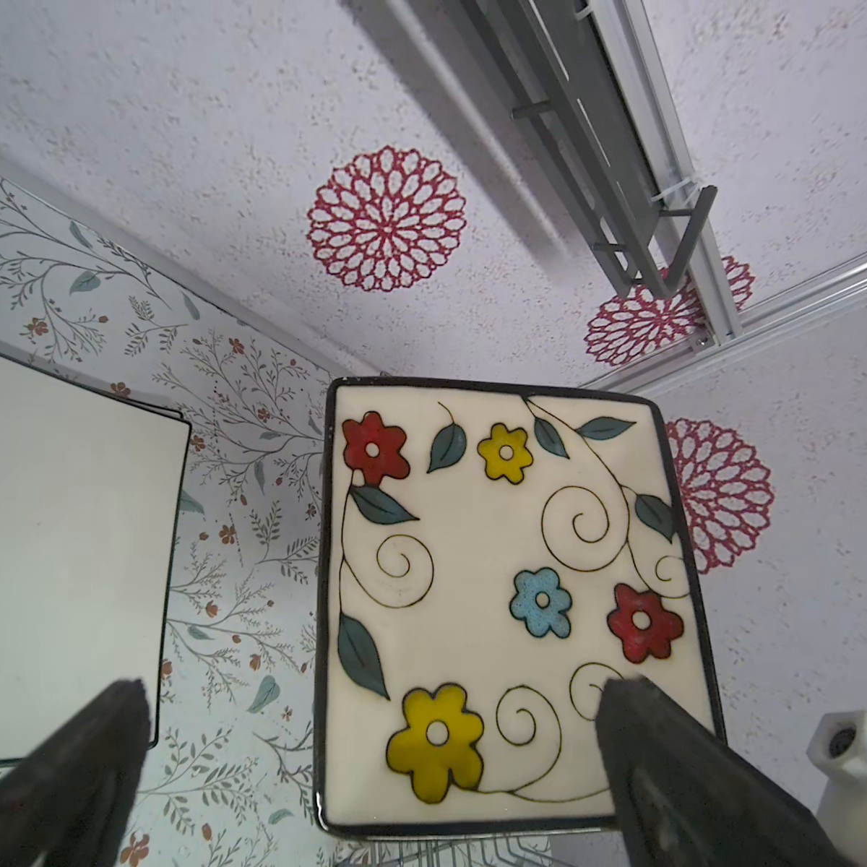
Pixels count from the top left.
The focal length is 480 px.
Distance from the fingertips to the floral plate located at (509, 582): 19.2 centimeters.
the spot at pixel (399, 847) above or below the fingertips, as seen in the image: Below.
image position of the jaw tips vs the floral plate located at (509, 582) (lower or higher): Lower.
